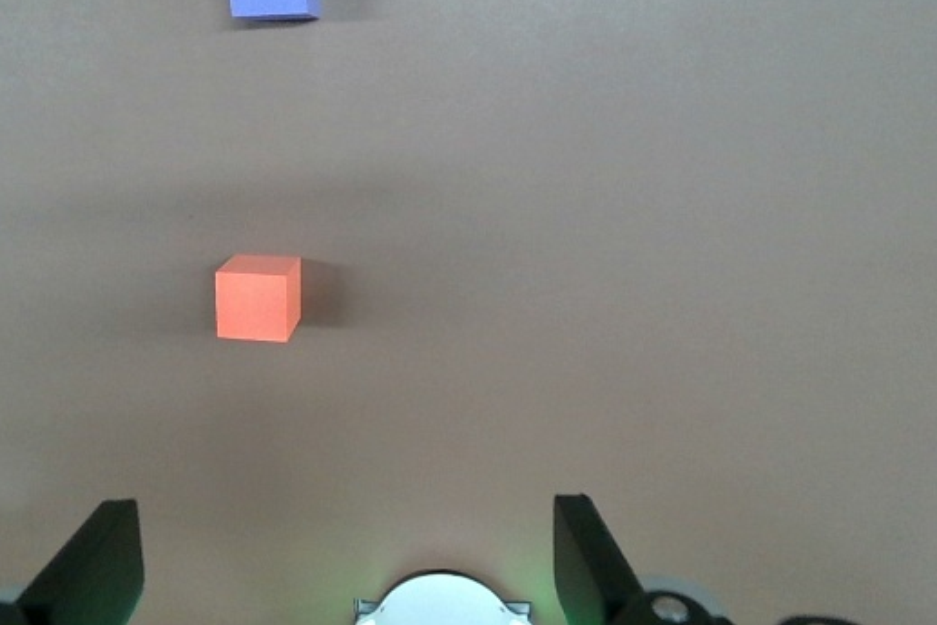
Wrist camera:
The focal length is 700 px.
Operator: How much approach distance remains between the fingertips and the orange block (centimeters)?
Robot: About 43.6 cm along the axis.
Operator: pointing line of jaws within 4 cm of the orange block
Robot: no
